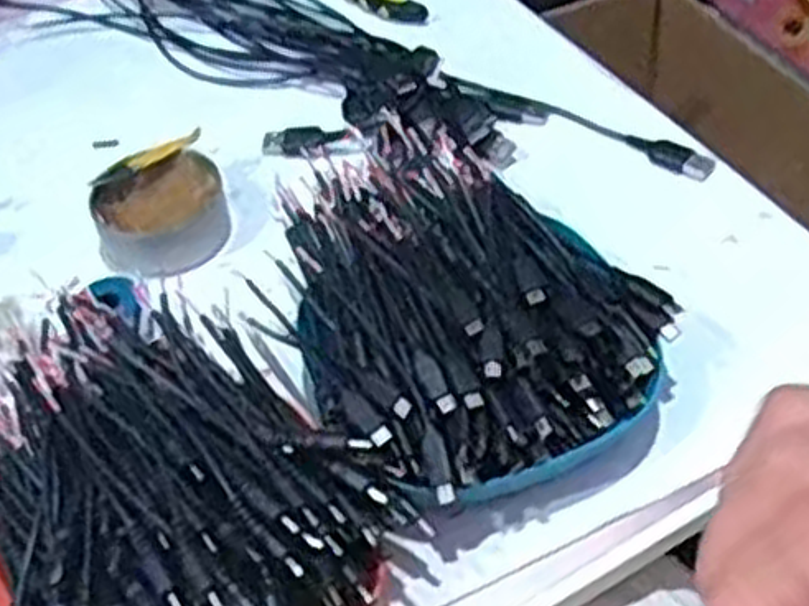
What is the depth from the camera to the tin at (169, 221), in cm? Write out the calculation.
Edge pixels: (90, 213), (230, 213)
Real size across the view: about 7.0 cm
Size in pixels = 230 - 90 = 140 px
Focal length: about 1140 px
Depth = focal length * real size / size in pixels = 1140 * 7.0 / 140 = 57.0 cm
